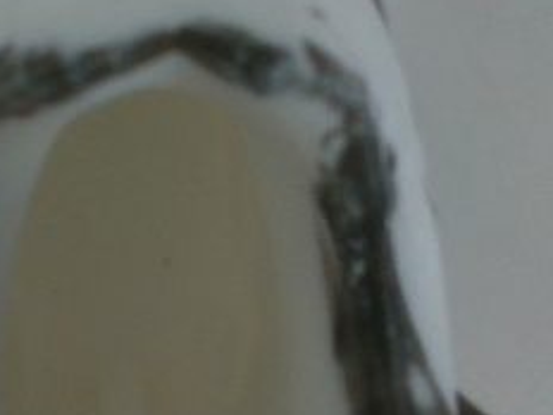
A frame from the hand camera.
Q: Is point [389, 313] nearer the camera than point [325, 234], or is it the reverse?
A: point [325, 234]
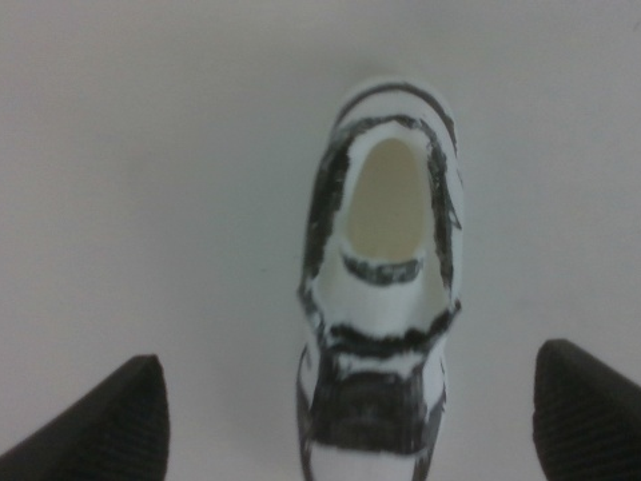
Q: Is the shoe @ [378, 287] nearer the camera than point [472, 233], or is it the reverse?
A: the shoe @ [378, 287]
